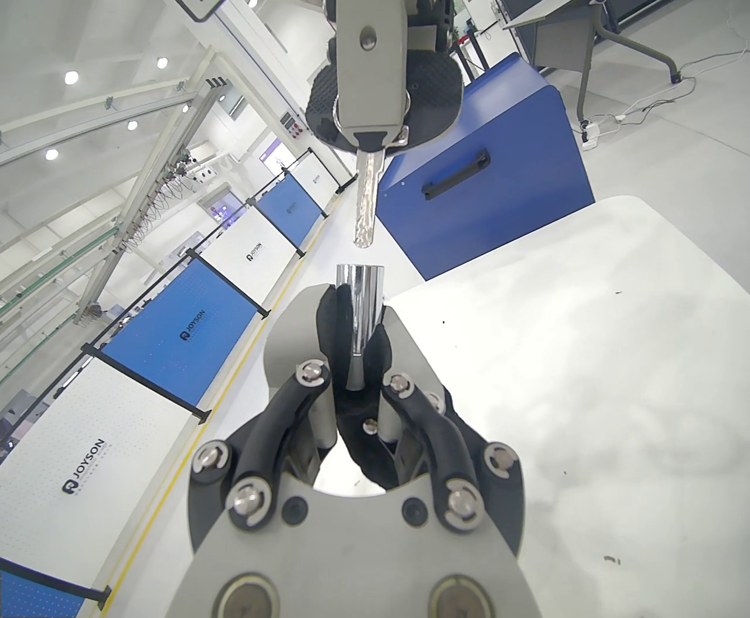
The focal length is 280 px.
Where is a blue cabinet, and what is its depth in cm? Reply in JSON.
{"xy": [488, 174], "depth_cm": 54.6}
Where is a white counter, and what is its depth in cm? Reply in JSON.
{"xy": [587, 363], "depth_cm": 32.6}
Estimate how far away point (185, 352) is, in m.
2.96
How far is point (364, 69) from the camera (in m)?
0.09
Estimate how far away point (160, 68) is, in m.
3.90
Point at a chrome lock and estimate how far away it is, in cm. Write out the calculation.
Position in the image: (357, 304)
Endpoints: (360, 264), (360, 387)
Span in pixels = 387 - 264 = 123 px
Actual span ≈ 4.7 cm
Distance = focal length × actual span / span in pixels = 280 × 4.7 / 123 = 10.7 cm
